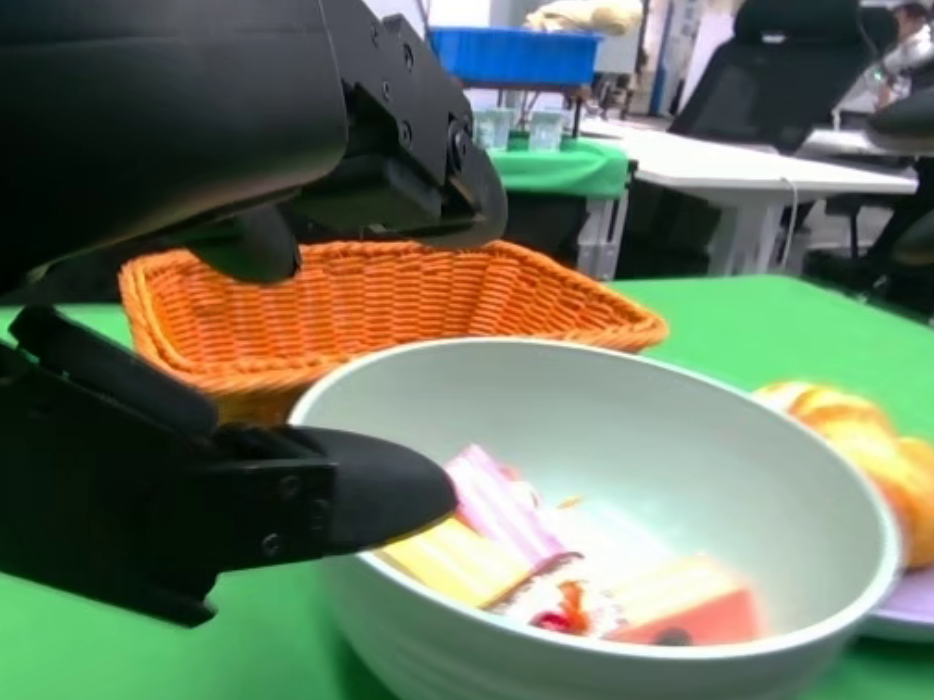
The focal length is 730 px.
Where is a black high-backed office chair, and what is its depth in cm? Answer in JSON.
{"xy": [790, 30], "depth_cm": 182.7}
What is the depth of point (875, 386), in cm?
54.8
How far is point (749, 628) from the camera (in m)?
0.26
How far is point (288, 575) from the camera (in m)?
0.33
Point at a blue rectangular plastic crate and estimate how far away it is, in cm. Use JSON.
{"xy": [516, 52], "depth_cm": 107.5}
